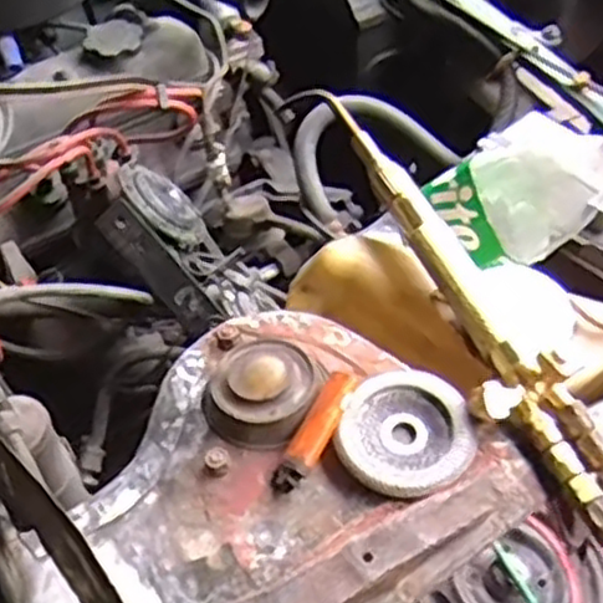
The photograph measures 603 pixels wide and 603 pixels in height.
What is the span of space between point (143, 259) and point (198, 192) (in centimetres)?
22.7

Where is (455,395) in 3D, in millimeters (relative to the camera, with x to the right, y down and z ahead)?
(93, 57, 528)

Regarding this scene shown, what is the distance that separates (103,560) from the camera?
0.51m

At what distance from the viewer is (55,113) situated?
35.80 inches

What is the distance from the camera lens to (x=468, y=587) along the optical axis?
1.44 metres

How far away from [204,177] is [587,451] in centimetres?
57.5

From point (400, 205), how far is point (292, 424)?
0.580ft

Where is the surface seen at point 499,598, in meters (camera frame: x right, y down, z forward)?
(0.325, 0.489, 1.420)

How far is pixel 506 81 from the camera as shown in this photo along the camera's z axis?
93.7cm

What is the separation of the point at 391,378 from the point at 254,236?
44.2 centimetres

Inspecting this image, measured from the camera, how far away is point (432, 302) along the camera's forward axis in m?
0.59

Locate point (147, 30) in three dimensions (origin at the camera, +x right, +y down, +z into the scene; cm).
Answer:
(-17.0, -29.8, 97.8)

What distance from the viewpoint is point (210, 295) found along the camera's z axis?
0.78m

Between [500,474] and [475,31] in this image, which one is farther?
[475,31]

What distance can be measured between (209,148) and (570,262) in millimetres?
389

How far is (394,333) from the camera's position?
2.014 ft

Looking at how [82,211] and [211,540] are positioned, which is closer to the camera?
[211,540]

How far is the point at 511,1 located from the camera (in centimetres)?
241.4

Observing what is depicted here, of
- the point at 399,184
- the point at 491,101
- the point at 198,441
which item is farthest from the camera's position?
the point at 491,101

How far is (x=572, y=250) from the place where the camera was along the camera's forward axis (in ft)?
2.32

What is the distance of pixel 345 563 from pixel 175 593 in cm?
10.4

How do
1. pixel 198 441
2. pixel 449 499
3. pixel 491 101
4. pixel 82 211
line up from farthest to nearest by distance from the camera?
pixel 491 101
pixel 82 211
pixel 198 441
pixel 449 499

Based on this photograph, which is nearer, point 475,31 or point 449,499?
point 449,499
